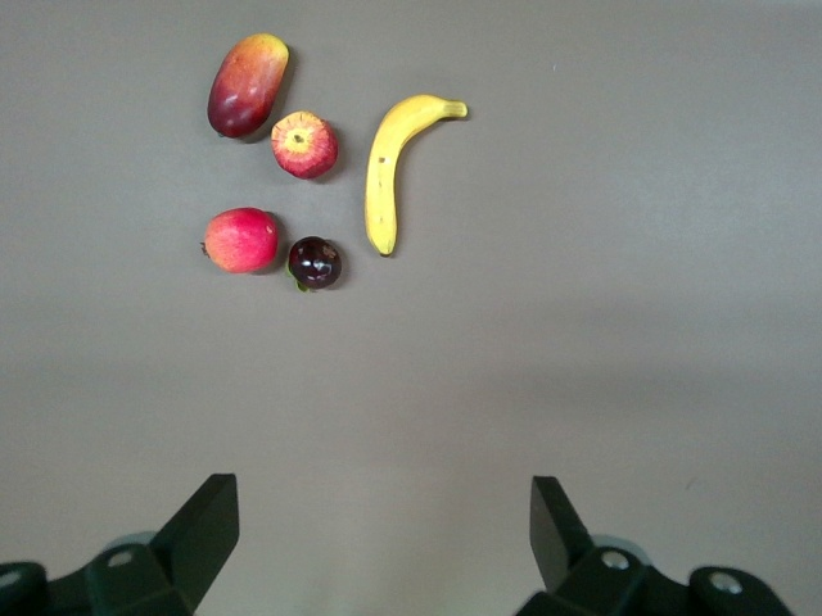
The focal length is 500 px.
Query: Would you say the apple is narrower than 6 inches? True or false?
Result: true
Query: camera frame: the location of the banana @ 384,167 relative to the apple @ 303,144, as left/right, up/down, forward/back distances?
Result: right 3.3 inches; down 0.7 inches; forward 0.8 inches
